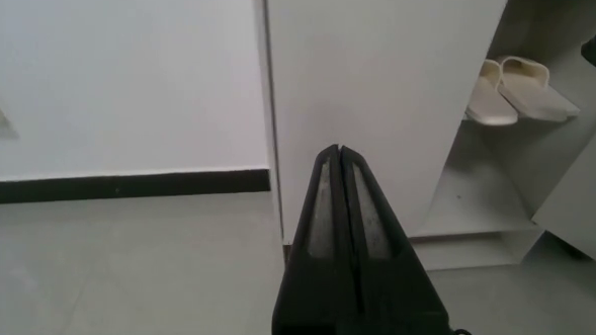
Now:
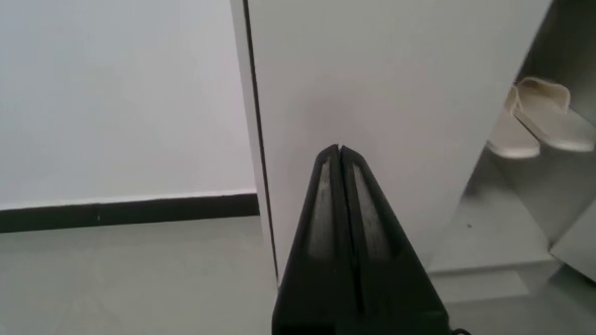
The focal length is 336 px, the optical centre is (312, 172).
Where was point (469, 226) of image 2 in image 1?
[459, 196]
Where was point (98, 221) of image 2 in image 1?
[118, 193]
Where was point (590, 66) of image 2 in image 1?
[567, 48]
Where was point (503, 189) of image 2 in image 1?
[492, 166]
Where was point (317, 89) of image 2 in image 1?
[323, 53]
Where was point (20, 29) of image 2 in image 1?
[60, 11]
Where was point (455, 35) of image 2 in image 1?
[437, 8]
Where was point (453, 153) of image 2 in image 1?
[439, 115]
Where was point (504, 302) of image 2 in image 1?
[491, 268]
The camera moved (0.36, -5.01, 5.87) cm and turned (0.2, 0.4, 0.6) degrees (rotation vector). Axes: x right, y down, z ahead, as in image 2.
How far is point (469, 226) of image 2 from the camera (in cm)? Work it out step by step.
Match in image 1: (459, 196)
Lens distortion: small
Without the rotation = (459, 196) rotated by (-0.2, -0.4, -0.6) degrees = (456, 196)
Shift in y = 196 - 226 = -30 px
Pixels from centre = 196 - 172 = 24 px
Depth = (focal length * move down - pixels from centre * move ahead) / shift = (336 * (-5.01) - 24 * 5.87) / (-30) = (-1683.36 - 140.88) / (-30) = -1824.24 / (-30) = 60.8 cm
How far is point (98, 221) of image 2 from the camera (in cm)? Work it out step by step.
Match in image 1: (118, 193)
Lens distortion: small
Without the rotation = (118, 193) rotated by (-0.2, -0.4, -0.6) degrees = (115, 196)
Shift in y = 196 - 221 = -25 px
Pixels from centre = 196 - 172 = 24 px
Depth = (focal length * move down - pixels from centre * move ahead) / shift = (336 * (-5.01) - 24 * 5.87) / (-25) = (-1683.36 - 140.88) / (-25) = -1824.24 / (-25) = 73.0 cm
